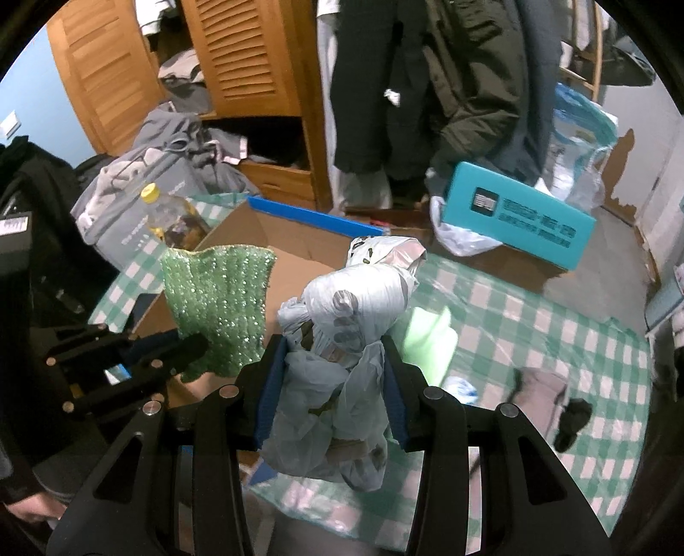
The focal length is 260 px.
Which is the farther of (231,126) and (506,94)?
(231,126)

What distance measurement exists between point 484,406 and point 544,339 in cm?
14.6

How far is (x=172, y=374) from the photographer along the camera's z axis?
0.128 m

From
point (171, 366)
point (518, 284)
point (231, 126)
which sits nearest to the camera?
point (171, 366)

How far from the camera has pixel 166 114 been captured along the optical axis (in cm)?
65.9

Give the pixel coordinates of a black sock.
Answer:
(573, 421)

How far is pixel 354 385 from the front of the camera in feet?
0.320

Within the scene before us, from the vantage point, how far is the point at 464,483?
0.040 meters

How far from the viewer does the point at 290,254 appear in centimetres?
44.0

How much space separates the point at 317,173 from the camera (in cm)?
82.1

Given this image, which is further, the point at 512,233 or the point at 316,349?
the point at 512,233

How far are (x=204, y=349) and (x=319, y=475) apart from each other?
0.362 ft

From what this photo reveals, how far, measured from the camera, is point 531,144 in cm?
35.1

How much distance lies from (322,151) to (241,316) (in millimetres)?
742

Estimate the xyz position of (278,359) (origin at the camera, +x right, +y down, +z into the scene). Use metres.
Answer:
(-0.020, 0.032, 0.097)

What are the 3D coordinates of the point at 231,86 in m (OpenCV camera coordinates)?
(-0.320, -0.611, 0.640)

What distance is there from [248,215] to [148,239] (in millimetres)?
325

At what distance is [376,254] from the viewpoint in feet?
0.419
